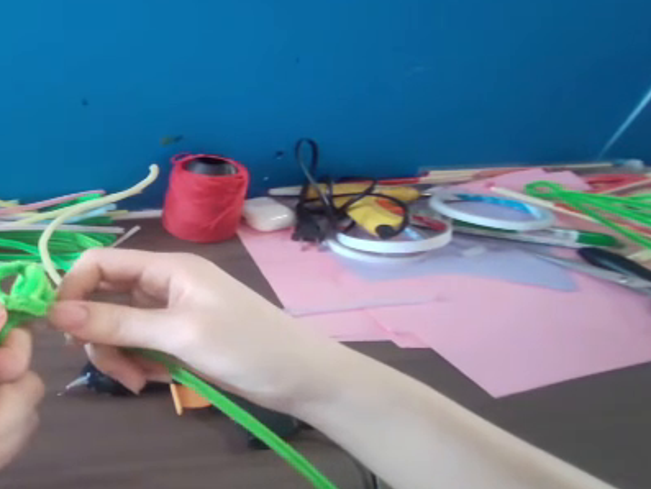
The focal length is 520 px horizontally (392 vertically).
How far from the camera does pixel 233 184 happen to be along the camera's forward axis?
45.4cm

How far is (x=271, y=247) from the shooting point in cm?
50.7

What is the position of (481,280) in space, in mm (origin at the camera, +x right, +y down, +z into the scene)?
(107, 35, 525)

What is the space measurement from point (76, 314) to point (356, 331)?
0.27 metres

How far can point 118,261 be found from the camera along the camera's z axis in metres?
0.21

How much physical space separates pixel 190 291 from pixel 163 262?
1.9 centimetres

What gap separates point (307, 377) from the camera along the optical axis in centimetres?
20.8

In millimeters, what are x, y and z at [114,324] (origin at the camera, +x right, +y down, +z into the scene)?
(-69, 41, 187)

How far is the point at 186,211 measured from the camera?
0.47 m

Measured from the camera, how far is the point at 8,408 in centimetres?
16.0

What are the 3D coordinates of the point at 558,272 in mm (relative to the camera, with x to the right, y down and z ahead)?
(162, 26, 557)

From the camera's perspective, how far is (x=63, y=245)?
0.41m

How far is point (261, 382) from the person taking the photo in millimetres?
204

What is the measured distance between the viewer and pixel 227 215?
47.0 cm
